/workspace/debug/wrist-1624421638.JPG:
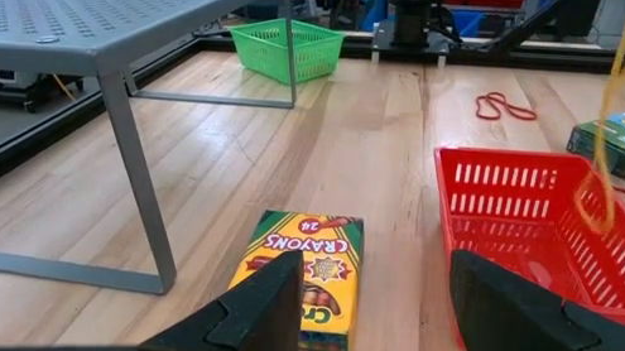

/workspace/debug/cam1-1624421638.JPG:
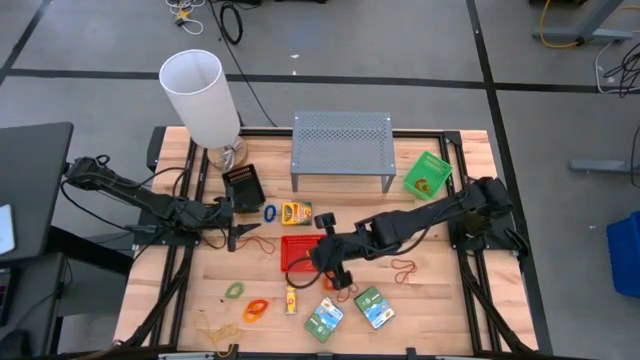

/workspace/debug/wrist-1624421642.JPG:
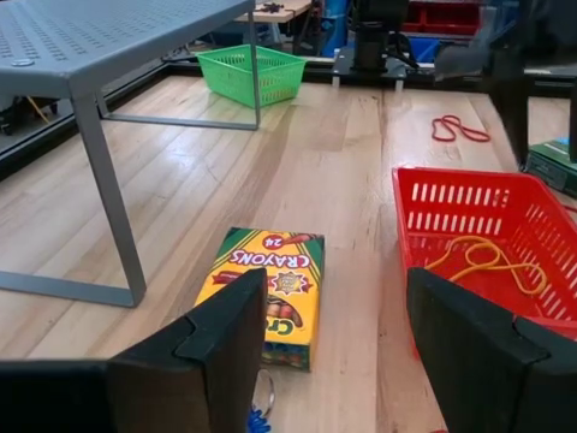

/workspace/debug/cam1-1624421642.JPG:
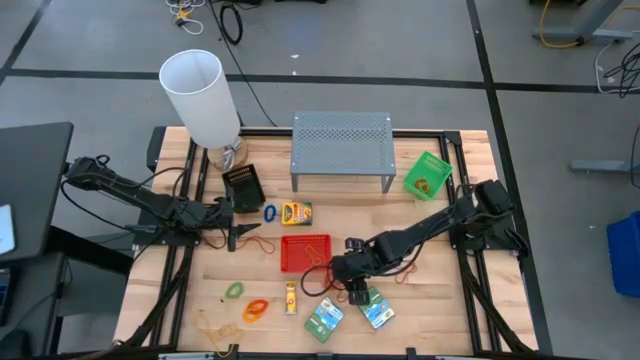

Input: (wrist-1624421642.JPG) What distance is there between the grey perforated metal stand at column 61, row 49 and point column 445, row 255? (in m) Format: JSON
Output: {"answer_m": 0.289}
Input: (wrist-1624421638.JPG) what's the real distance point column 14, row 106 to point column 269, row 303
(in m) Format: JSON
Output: {"answer_m": 3.364}
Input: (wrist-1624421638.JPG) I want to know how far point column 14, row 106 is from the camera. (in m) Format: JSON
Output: {"answer_m": 2.800}
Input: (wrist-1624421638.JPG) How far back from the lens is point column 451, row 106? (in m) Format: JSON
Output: {"answer_m": 0.519}
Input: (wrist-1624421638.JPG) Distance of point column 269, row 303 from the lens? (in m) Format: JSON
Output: {"answer_m": 0.074}
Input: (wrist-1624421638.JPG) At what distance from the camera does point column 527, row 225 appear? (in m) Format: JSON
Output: {"answer_m": 0.307}
